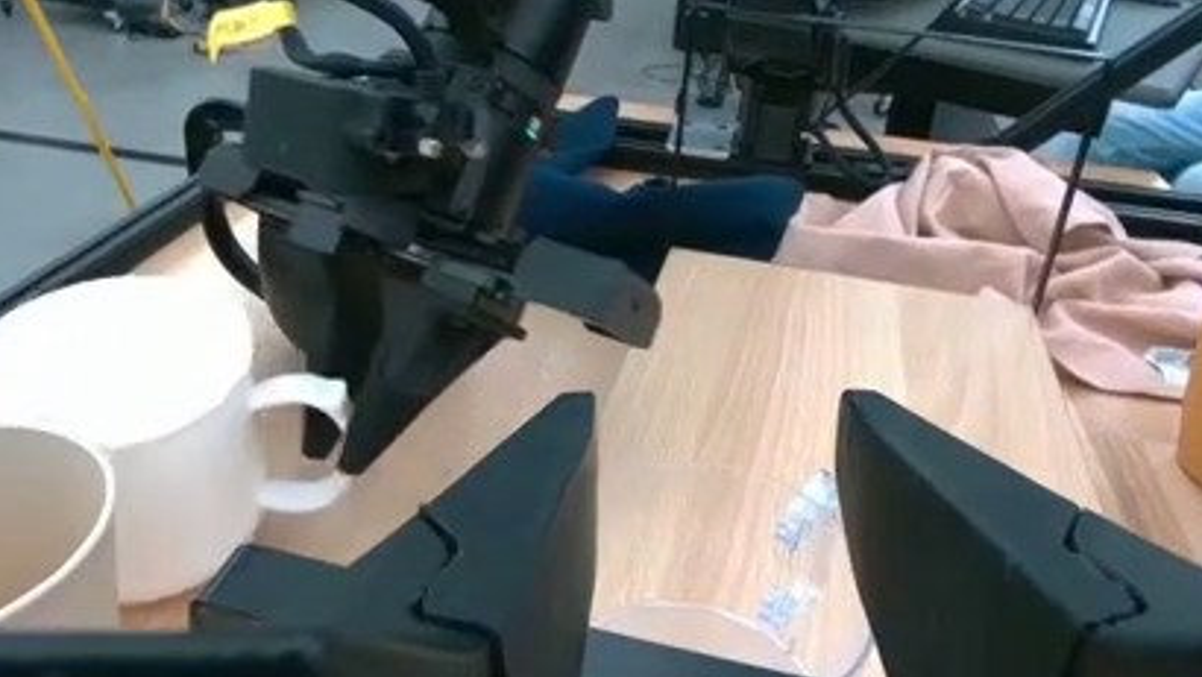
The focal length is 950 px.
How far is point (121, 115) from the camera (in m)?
3.291
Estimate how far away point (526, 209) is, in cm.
59.2
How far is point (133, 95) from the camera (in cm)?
347.7
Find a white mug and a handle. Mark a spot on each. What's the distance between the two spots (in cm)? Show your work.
White mug: at (109, 364), depth ≈ 31.9 cm
Handle: at (297, 388), depth ≈ 33.2 cm
Gap across the image ≈ 6.0 cm
Depth gap = 33.2 - 31.9 = 1.3 cm
Distance = √(gap across the image² + depth gap²) = √(6.0² + 1.3²) = 6.1 cm
